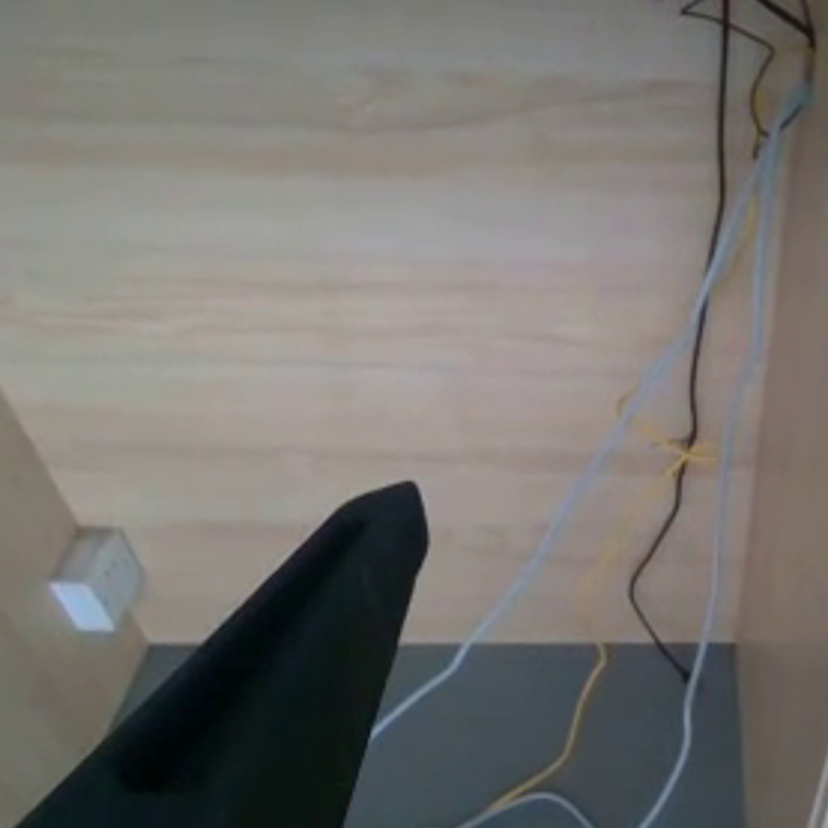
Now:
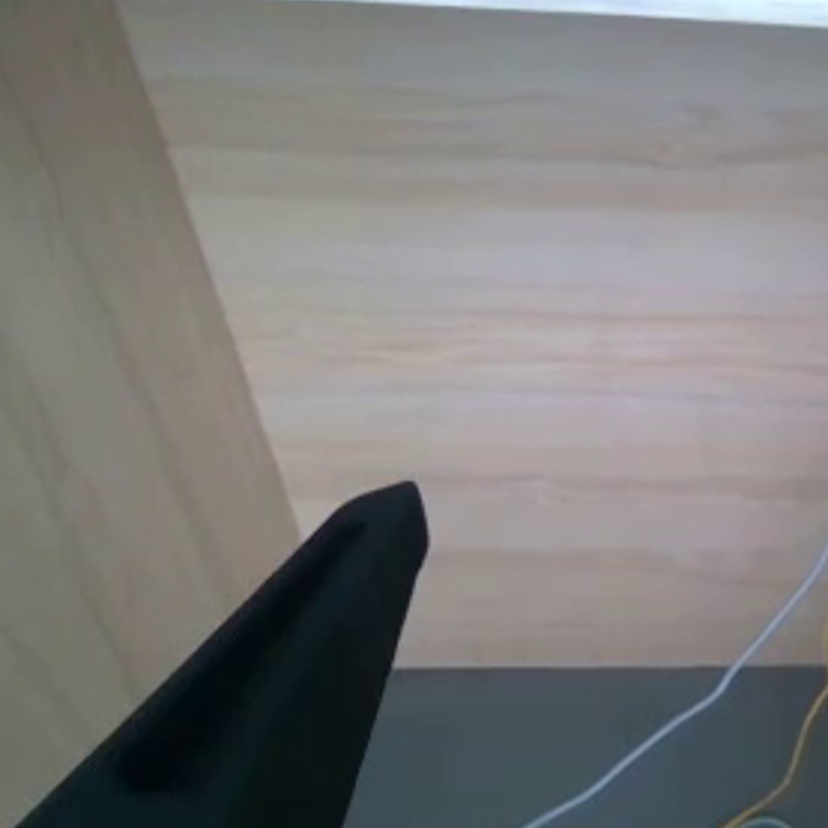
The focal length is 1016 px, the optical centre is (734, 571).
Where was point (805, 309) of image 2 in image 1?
[526, 277]
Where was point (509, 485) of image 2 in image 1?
[269, 456]
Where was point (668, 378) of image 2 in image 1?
[402, 347]
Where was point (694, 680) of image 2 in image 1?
[492, 655]
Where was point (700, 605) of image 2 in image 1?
[489, 579]
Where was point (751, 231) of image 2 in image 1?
[453, 197]
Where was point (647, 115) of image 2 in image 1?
[321, 78]
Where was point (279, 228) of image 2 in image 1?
out of view
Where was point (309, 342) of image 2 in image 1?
[33, 309]
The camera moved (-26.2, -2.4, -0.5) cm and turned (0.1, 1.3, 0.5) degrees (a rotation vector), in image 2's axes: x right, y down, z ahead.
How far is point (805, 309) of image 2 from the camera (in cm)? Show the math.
In image 1: (526, 277)
Lens distortion: small
Corrected for the turn = (526, 277) rotated by (-0.1, -1.3, -0.5) degrees = (499, 279)
Shift in x = 499 - 805 = -306 px
Pixels from centre = 499 - 734 = -235 px
Depth = (focal length * move right - pixels from centre * move ahead) / shift = (1016 * (-26.2) - (-235) * (-0.5)) / (-306) = (-26619.2 - 117.5) / (-306) = -26736.7 / (-306) = 87.4 cm
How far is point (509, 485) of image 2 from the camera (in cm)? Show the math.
In image 1: (269, 456)
Lens distortion: small
Corrected for the turn = (269, 456) rotated by (-0.1, -1.3, -0.5) degrees = (240, 461)
Shift in x = 240 - 509 = -269 px
Pixels from centre = 240 - 734 = -494 px
Depth = (focal length * move right - pixels from centre * move ahead) / shift = (1016 * (-26.2) - (-494) * (-0.5)) / (-269) = (-26619.2 - 247) / (-269) = -26866.2 / (-269) = 99.9 cm
